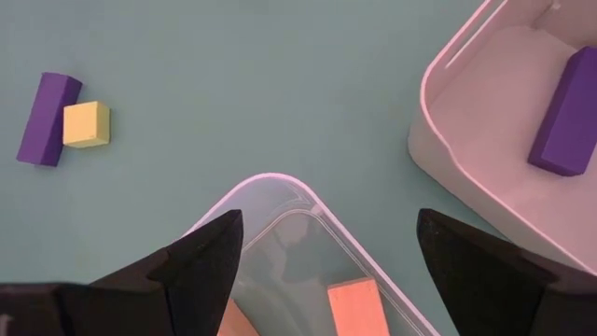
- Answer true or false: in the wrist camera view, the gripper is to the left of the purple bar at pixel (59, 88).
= false
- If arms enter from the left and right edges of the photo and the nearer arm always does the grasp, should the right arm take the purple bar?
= no
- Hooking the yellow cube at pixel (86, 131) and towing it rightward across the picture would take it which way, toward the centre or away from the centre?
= toward the centre
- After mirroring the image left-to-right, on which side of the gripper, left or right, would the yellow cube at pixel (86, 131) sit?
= right
